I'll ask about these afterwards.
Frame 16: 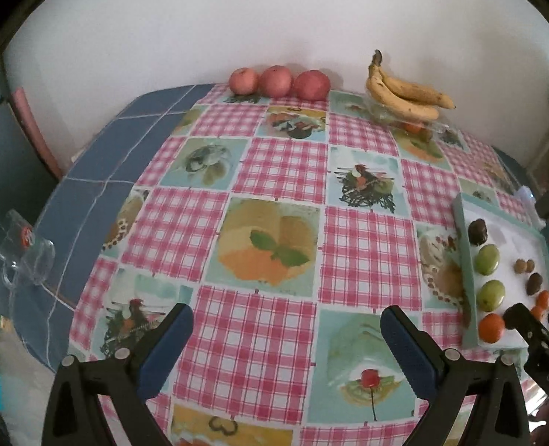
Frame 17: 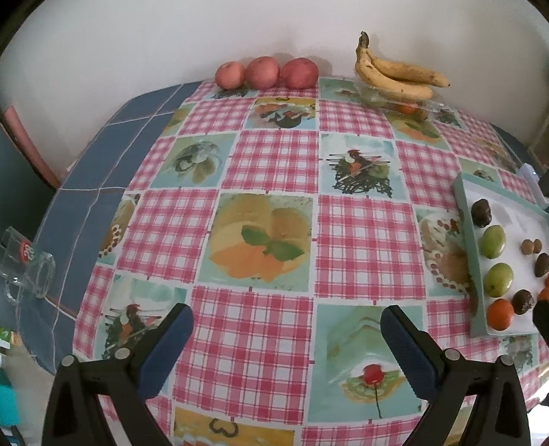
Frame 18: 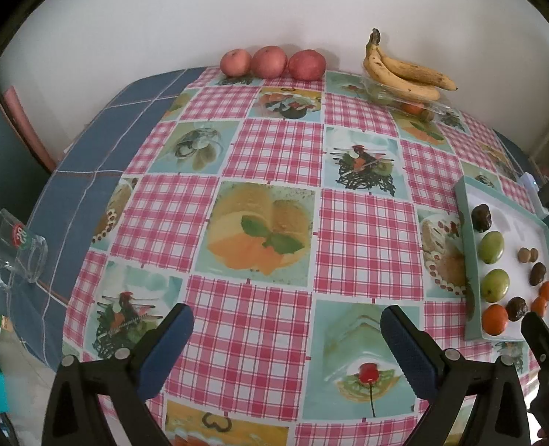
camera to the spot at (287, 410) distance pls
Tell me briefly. The spot at (287, 410) sits about 14.3 cm away.
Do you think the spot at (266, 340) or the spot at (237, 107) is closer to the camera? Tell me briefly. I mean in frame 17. That would be the spot at (266, 340).
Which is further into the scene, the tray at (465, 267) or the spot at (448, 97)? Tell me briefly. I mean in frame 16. The spot at (448, 97) is further.
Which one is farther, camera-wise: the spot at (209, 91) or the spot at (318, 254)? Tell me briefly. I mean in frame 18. It's the spot at (209, 91).
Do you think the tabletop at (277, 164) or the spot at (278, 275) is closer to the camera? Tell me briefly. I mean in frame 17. It's the spot at (278, 275).
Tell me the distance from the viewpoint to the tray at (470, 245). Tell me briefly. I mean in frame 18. Approximately 19.9 cm.
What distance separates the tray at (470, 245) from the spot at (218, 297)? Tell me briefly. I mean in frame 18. Approximately 29.4 cm.
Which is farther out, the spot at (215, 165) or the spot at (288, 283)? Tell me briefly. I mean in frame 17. The spot at (215, 165) is farther.
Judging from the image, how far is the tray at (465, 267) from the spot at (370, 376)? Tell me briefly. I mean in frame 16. Around 18.2 cm, point to point.
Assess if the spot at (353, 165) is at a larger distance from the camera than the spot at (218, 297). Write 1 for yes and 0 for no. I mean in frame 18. 1
